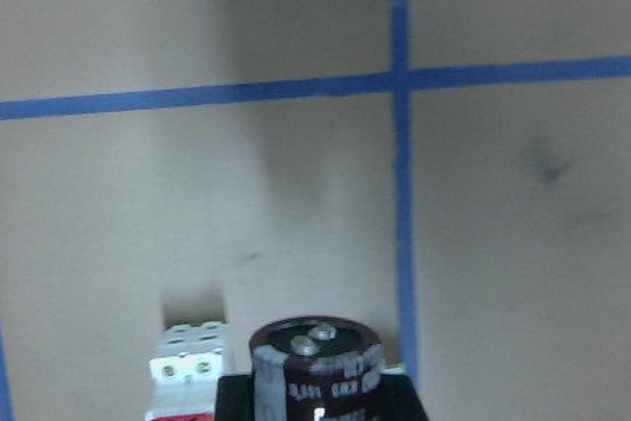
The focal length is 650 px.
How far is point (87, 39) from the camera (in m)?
0.343
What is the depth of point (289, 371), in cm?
13.5
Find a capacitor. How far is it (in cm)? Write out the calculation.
Position in the image: (316, 362)
Opposite edges: (255, 417), (380, 415)
Size in the image = sqrt((380 - 255)^2 + (417 - 415)^2) = 125 px
True size ≈ 2.7 cm
Distance = focal length * true size / size in the image = 650 * 2.7 / 125 = 14.0 cm
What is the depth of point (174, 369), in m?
0.339
